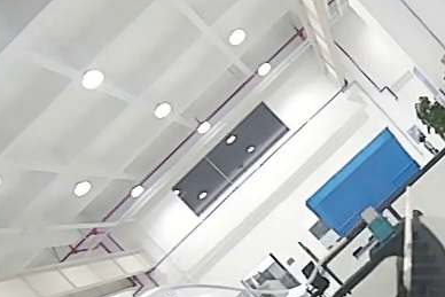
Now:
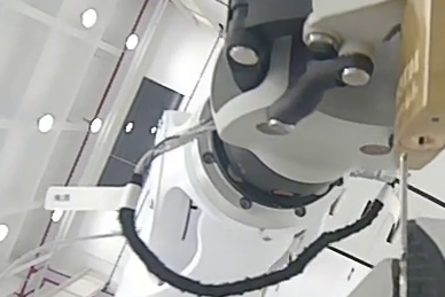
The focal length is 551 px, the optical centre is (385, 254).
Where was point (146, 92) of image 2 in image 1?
[258, 115]
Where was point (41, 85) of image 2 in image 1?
[173, 77]
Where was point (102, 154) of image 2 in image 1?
[198, 154]
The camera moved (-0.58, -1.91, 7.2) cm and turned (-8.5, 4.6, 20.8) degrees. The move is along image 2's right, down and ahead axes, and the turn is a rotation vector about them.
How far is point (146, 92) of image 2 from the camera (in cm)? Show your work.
In image 1: (258, 115)
Lens distortion: too large to triangulate
Estimated depth ~ 574.1 cm
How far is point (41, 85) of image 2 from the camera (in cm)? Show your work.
In image 1: (173, 77)
Lens distortion: too large to triangulate
Estimated depth ~ 486.2 cm
